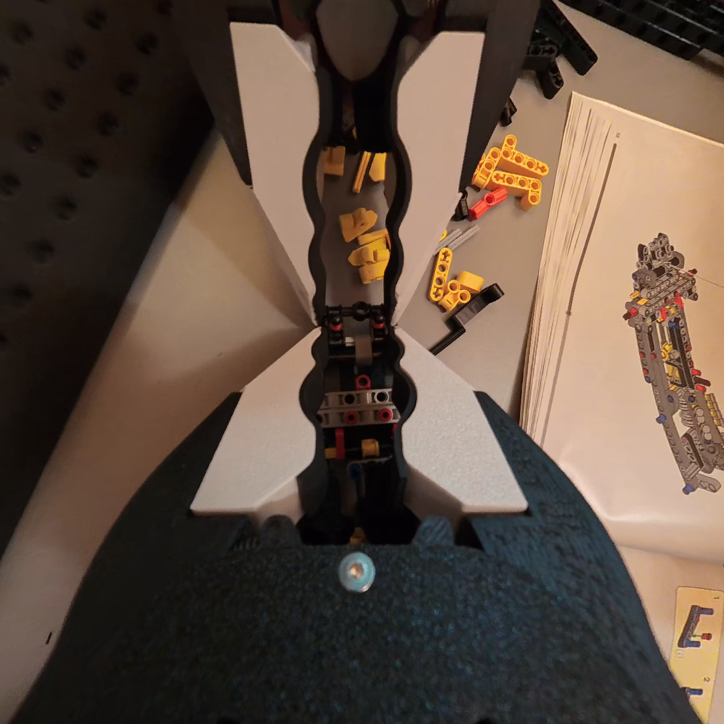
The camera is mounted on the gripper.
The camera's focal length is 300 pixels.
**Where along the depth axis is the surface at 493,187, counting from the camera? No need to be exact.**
7 inches

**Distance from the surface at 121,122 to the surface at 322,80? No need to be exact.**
4 inches

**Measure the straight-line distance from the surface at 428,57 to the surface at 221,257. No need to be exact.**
5 inches

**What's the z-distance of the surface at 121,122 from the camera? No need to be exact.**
5 inches

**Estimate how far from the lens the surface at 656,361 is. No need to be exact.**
7 inches

